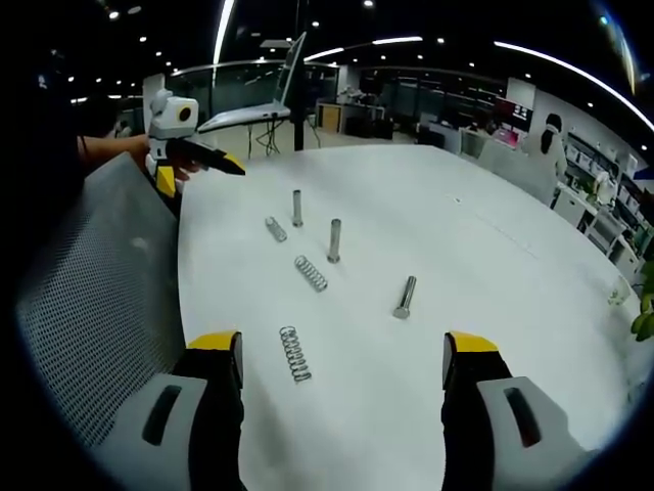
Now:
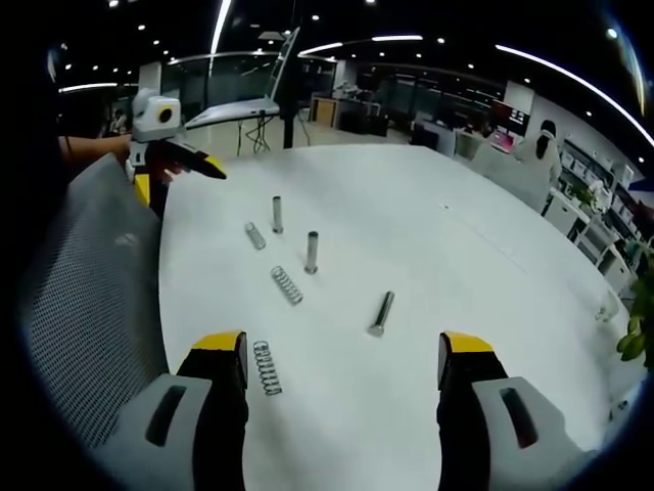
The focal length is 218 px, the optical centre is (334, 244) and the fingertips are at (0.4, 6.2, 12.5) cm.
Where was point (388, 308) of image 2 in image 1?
[411, 291]
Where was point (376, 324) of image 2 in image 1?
[401, 306]
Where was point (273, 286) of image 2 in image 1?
[297, 275]
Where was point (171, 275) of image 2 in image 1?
[191, 270]
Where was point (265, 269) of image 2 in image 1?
[288, 259]
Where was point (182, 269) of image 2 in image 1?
[203, 263]
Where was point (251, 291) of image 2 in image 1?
[275, 280]
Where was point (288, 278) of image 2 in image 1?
[312, 266]
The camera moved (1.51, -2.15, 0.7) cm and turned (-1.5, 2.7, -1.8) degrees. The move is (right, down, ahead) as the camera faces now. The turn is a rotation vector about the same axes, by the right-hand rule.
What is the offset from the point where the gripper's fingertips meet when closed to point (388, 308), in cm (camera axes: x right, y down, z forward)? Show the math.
Match in image 1: (411, 291)
Lens distortion: small
Corrected for the turn = (411, 291) rotated by (1.5, -2.7, 1.8) degrees = (398, 287)
Disparity in y = 287 - 308 = -21 px
Pixels from centre = 287 - 244 = 43 px
Depth = (focal length * move down - pixels from centre * move ahead) / disparity = (218 * (-2.15) - 43 * 0.7) / (-21) = (-468.7 - 30.1) / (-21) = -498.8 / (-21) = 23.8 cm
Right of the camera: about 6.1 cm
Down from the camera: about 7.4 cm
Offset = (right, down, depth) - fingertips = (6.1, 7.4, 23.8) - (0.4, 6.2, 12.5) = (5.7, 1.2, 11.3) cm
Between the fingers? no
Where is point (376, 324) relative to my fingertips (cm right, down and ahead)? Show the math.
Match in image 1: (401, 306)
Lens distortion: small
Corrected for the turn = (401, 306) rotated by (1.5, -2.7, 1.8) degrees = (388, 301)
Disparity in y = 301 - 324 = -23 px
Pixels from centre = 301 - 244 = 57 px
Depth = (focal length * move down - pixels from centre * move ahead) / disparity = (218 * (-2.15) - 57 * 0.7) / (-23) = (-468.7 - 39.9) / (-23) = -508.6 / (-23) = 22.1 cm
Right of the camera: about 4.5 cm
Down from the camera: about 8.7 cm
Offset = (right, down, depth) - fingertips = (4.5, 8.7, 22.1) - (0.4, 6.2, 12.5) = (4.1, 2.5, 9.6) cm
Between the fingers? no
